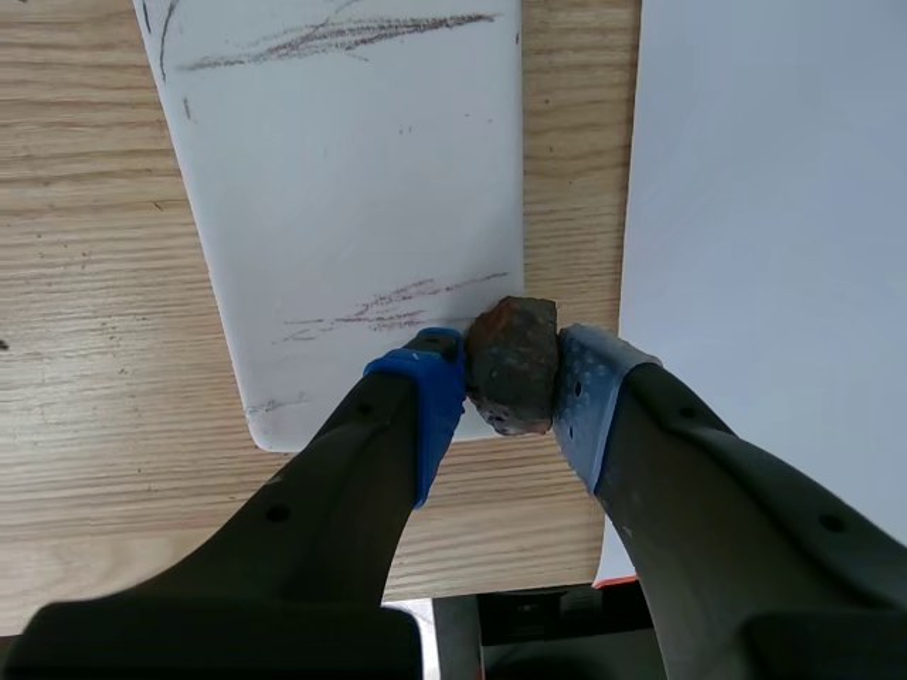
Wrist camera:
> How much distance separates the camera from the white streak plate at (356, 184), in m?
0.10 meters.
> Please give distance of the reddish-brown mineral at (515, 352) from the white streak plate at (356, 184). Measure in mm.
49 millimeters.
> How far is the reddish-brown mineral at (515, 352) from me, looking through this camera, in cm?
12 centimeters.
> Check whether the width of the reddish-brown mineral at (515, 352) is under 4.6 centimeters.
Yep.
